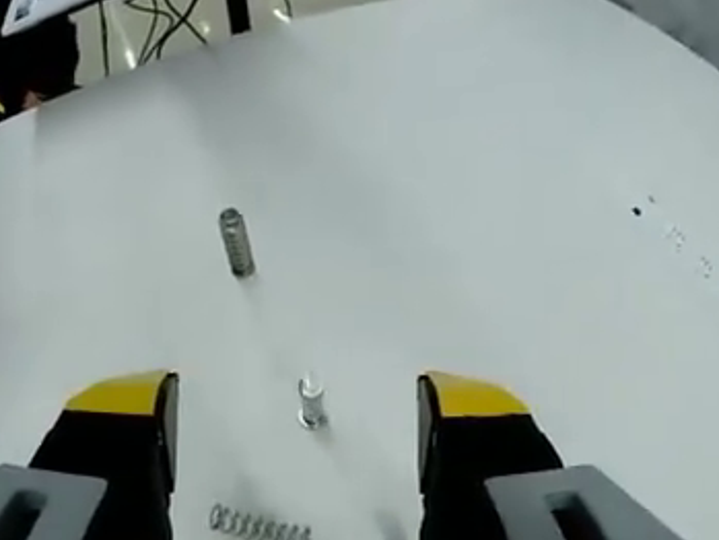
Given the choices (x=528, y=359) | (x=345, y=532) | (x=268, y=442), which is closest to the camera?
(x=345, y=532)

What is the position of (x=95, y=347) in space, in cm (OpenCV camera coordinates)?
(-17.1, 5.9, 25.1)

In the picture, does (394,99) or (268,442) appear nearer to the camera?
(268,442)

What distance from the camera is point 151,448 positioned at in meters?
0.08

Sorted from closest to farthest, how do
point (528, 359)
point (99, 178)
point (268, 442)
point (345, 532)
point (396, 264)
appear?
point (345, 532) < point (268, 442) < point (528, 359) < point (396, 264) < point (99, 178)

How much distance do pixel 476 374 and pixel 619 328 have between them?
122mm

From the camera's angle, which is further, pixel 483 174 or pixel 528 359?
pixel 483 174

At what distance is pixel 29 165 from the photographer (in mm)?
345

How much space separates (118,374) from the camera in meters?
0.24

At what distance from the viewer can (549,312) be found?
290mm

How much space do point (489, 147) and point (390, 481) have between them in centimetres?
30.1

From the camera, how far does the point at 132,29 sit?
2023mm

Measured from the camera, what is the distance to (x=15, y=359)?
0.767ft

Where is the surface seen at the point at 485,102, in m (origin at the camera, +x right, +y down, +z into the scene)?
(0.140, -0.173, 0.433)

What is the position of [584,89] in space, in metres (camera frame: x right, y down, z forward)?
(0.296, -0.210, 0.470)

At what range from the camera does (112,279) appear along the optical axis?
28.2 centimetres

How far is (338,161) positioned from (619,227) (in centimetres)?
25.9

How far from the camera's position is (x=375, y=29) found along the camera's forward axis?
1.718 ft

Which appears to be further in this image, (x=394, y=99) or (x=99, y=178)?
(x=394, y=99)

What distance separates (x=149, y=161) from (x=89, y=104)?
158 mm

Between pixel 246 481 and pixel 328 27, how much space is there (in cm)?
54.1

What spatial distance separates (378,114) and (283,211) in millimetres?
153

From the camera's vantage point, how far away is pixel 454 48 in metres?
0.50
